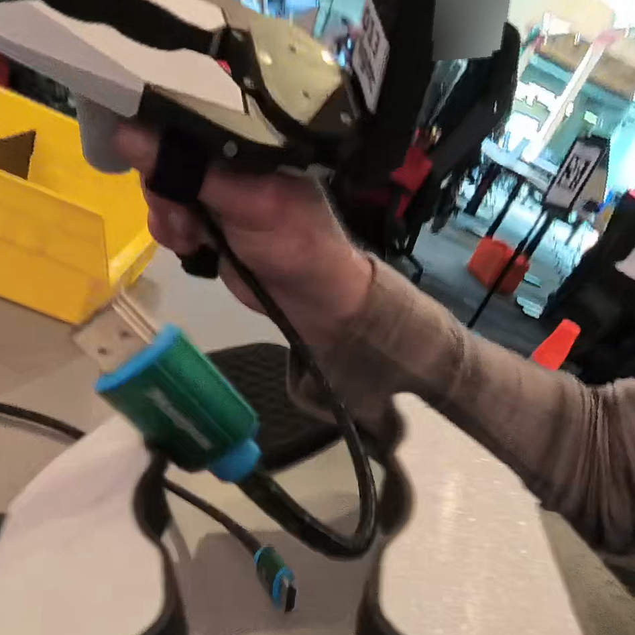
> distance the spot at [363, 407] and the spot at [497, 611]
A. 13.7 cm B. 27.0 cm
B.
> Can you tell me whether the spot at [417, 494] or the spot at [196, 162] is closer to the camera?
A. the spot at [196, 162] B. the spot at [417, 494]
B.
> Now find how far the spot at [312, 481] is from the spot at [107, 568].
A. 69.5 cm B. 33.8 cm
B.
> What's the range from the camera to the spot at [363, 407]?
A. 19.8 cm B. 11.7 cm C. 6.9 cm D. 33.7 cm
D.
